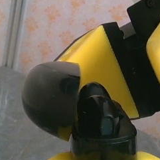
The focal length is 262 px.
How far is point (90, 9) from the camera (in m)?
0.780
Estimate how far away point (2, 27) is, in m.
0.863
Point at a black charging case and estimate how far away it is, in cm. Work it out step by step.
Position in the image: (103, 159)
Opposite edges: (72, 145), (136, 145)
Apparent size = 136 - 72 = 64 px
Real size ≈ 1.9 cm
Depth = focal length * real size / apparent size = 262 * 1.9 / 64 = 7.8 cm
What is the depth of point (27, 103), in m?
0.078
